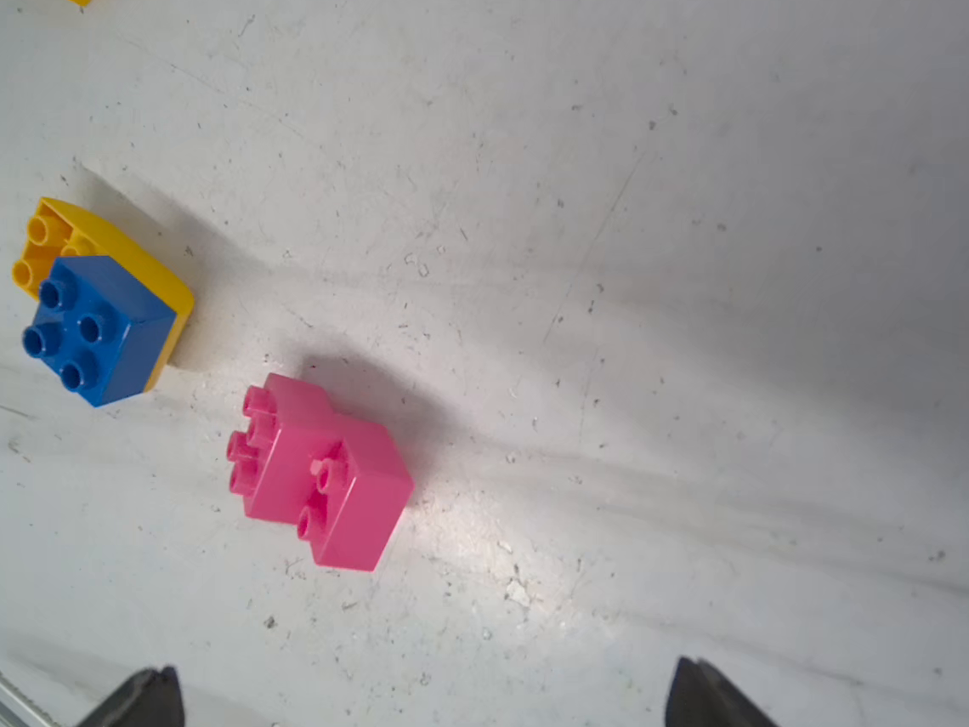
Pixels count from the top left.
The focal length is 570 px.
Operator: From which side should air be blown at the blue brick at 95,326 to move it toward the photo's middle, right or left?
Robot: left
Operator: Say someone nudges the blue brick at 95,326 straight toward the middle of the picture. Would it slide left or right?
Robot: right
